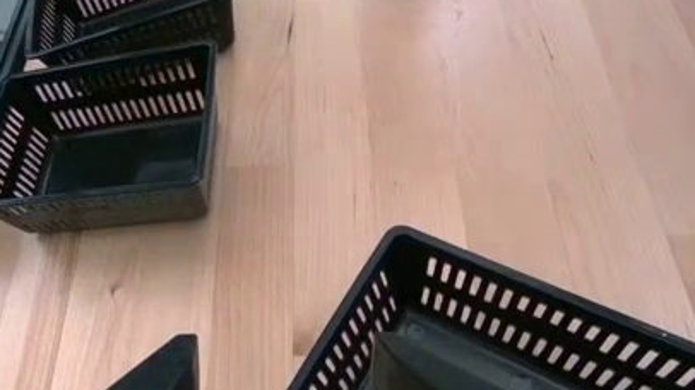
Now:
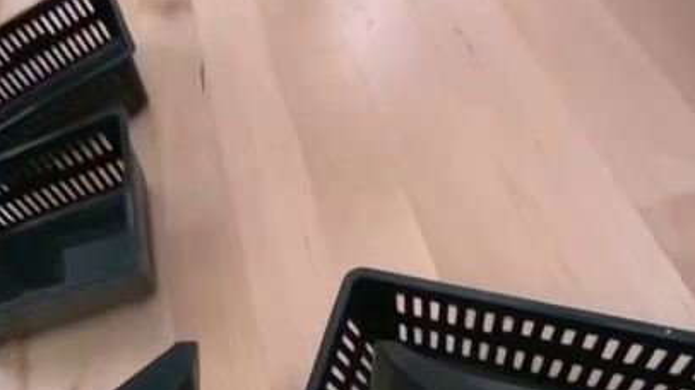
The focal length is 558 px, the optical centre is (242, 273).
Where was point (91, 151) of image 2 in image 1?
[175, 75]
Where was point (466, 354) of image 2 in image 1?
[477, 327]
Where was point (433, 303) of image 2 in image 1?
[461, 272]
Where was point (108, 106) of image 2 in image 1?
[200, 37]
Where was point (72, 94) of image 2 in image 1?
[167, 19]
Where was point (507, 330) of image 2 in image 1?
[521, 310]
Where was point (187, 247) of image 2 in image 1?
[243, 182]
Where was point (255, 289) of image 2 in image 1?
[298, 233]
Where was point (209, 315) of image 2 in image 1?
[251, 246]
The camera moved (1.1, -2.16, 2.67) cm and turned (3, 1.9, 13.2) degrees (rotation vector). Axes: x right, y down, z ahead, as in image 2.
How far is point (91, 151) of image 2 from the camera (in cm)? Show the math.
Match in image 1: (175, 75)
Lens distortion: small
Without the rotation = (175, 75) rotated by (-3, -1.9, -13.2) degrees = (118, 128)
Shift in x = 118 - 91 = 27 px
Pixels from centre = 118 - 242 = -124 px
Depth = (focal length × move right - pixels from centre × move ahead) / shift = (558 × 1.1 - (-124) × 2.67) / 27 = (613.8 - (-331.08)) / 27 = 944.88 / 27 = 35.0 cm
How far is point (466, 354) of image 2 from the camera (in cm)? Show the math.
Match in image 1: (477, 327)
Lens distortion: small
Without the rotation = (477, 327) rotated by (-3, -1.9, -13.2) degrees = (466, 303)
Shift in y = 303 - 354 = -51 px
Pixels from centre = 303 - 273 = 30 px
Depth = (focal length × move down - pixels from centre × move ahead) / shift = (558 × (-2.16) - 30 × 2.67) / (-51) = (-1205.28 - 80.1) / (-51) = -1285.38 / (-51) = 25.2 cm
